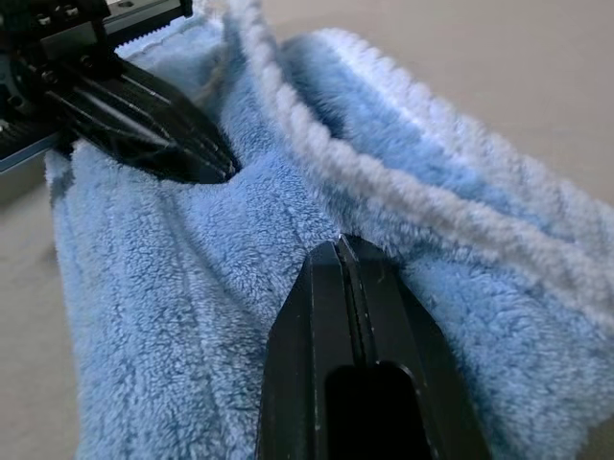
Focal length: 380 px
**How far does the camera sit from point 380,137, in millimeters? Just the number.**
101

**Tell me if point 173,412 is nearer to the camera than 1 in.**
No.

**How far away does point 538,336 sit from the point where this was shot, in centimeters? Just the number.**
6.5

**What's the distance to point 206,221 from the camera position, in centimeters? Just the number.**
10.6

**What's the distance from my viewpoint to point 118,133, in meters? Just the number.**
0.122

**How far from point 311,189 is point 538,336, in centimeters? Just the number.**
5.9

